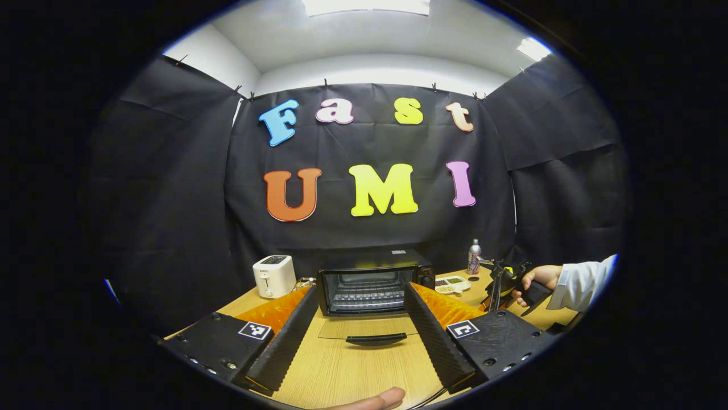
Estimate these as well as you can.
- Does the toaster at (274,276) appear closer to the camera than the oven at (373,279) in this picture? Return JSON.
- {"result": true}
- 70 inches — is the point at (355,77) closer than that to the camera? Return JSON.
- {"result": true}
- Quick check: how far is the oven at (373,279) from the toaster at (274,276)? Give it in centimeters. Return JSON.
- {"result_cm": 35.1}
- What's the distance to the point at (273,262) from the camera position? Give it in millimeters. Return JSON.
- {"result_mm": 587}
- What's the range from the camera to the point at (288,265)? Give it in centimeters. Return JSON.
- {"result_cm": 63.3}
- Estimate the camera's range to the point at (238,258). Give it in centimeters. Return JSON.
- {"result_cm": 76.9}
